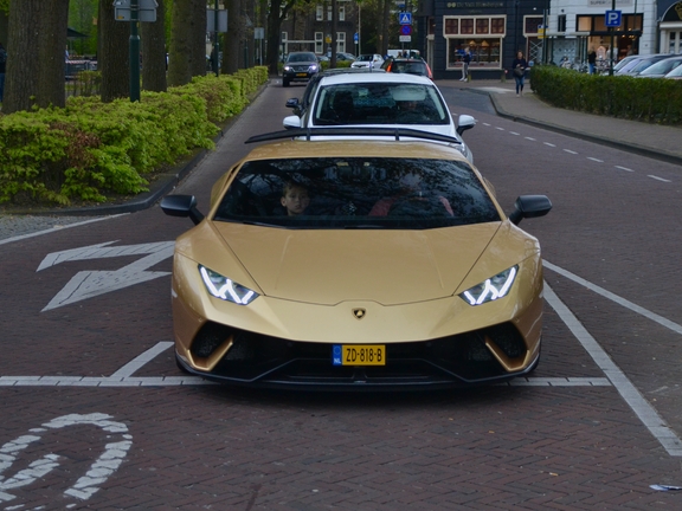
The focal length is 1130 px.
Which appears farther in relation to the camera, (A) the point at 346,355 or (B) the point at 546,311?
(B) the point at 546,311

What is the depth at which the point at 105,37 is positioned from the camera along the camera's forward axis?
22.4m

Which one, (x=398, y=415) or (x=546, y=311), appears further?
(x=546, y=311)

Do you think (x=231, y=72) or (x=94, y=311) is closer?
(x=94, y=311)

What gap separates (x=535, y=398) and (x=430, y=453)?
3.71ft

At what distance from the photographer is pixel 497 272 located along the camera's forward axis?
6.04 m

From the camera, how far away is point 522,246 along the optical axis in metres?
6.45

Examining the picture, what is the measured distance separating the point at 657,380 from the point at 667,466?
155cm

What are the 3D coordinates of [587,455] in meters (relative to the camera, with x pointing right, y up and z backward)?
(1.13, -0.92, -5.17)

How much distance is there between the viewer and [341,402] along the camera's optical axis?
6.02m

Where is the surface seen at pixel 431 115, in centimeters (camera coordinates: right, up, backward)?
(107, 166, -1342)

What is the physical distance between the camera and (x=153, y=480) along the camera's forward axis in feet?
15.9

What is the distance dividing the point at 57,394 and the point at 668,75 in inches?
1233

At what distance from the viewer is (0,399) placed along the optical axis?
20.2 ft

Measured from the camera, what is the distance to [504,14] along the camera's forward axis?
3042 inches

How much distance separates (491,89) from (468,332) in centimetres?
5296

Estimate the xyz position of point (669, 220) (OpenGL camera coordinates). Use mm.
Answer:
(3894, 414, -13374)

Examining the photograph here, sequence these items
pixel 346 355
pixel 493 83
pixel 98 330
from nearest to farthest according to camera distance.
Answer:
pixel 346 355 → pixel 98 330 → pixel 493 83

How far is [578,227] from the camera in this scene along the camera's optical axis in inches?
502

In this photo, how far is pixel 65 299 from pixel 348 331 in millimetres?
4037

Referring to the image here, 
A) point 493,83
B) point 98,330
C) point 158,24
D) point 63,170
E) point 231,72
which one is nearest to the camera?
point 98,330

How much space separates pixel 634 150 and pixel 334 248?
1848 cm

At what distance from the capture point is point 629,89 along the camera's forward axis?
105ft
